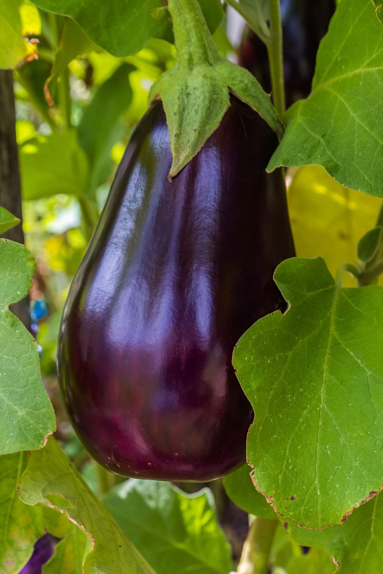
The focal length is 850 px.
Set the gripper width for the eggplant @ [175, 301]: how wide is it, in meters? Approx. 0.094 m.
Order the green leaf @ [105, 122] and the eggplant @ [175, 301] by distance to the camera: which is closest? The eggplant.
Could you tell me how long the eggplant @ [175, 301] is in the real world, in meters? Approx. 0.176 m.
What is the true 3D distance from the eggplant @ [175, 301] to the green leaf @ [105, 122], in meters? Approx. 0.275 m.
